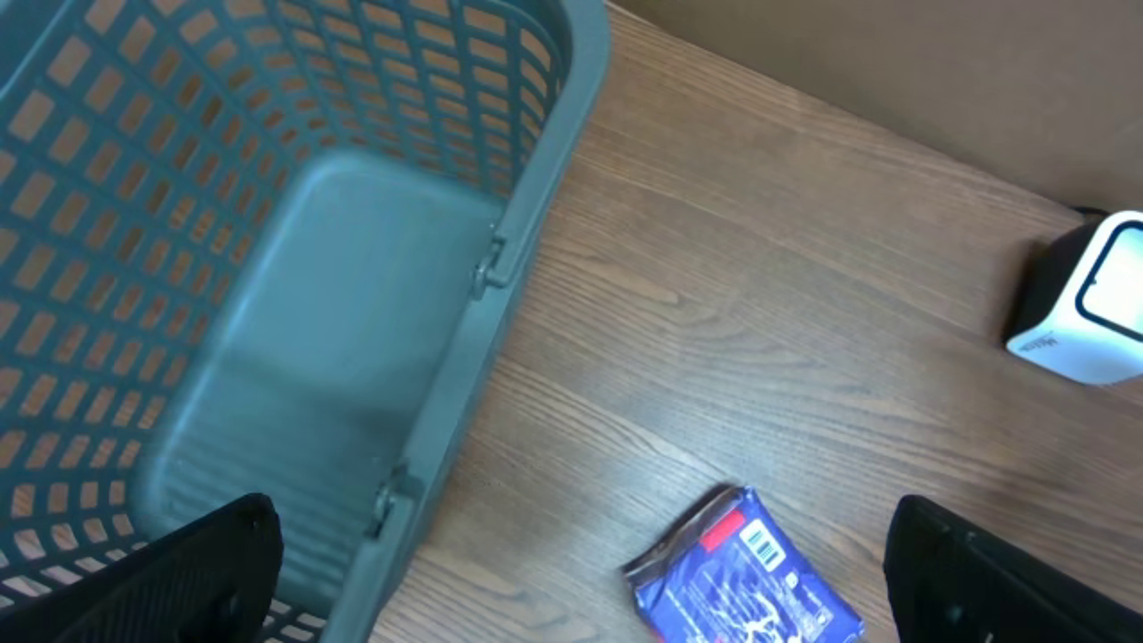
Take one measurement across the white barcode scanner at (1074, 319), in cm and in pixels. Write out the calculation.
Physical span ≈ 12.9 cm
Edges: (1074, 231), (1074, 379)
Span in the image = 379 - 231 = 148 px
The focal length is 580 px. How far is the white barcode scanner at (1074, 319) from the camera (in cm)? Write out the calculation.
Depth = focal length · physical span / span in the image = 580 · 12.9 / 148 = 50.6 cm
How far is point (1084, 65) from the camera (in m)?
0.444
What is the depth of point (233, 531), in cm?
8.1
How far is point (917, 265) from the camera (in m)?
0.543
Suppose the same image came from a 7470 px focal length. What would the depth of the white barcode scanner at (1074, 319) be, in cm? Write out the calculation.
Depth = focal length · physical span / span in the image = 7470 · 12.9 / 148 = 651.1 cm
